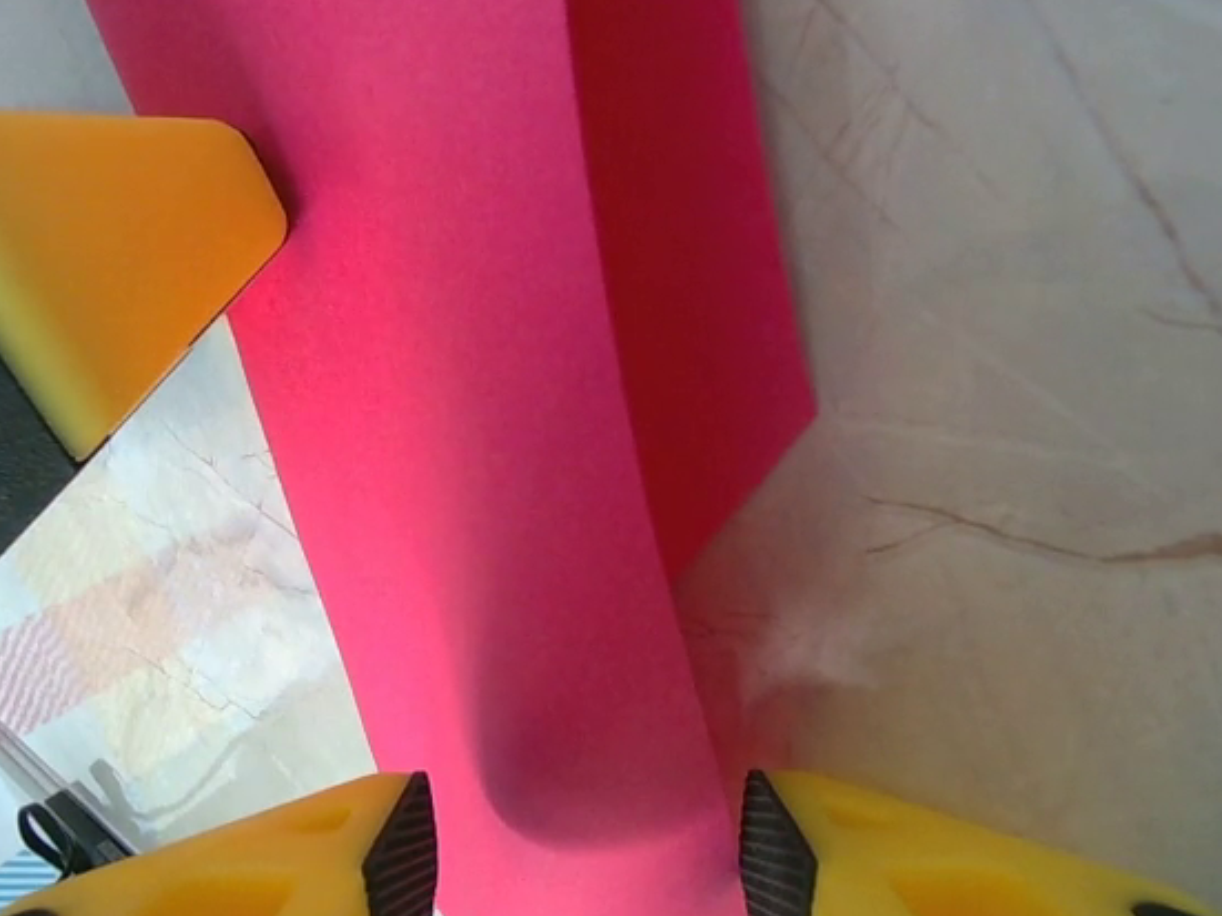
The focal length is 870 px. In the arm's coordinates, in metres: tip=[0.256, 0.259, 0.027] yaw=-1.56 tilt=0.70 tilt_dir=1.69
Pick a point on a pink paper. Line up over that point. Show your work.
Pink paper: pixel (429, 344)
Spot straight below the gripper: (658, 742)
Gap right in the picture: about -0.032 m
Gap up in the picture: about 0.042 m
Picture right, in the arm's axes = (cos(yaw), sin(yaw)) = (cos(-1.56), sin(-1.56)) = (0.011, -1.000)
Picture up, in the arm's axes = (-sin(yaw), cos(yaw)) = (1.000, 0.011)
Move = gap right * picture right + gap up * picture up = -0.032 * (0.011, -1.000) + 0.042 * (1.000, 0.011) = (0.042, 0.032) m
Goal = tip + move = (0.256, 0.259) + (0.042, 0.032) = (0.298, 0.291) m
Distance to move = sqrt(0.042^2 + 0.032^2) = 0.053 m
Lined up already (within 0.02 m)? 0.053 >= 0.02, so no
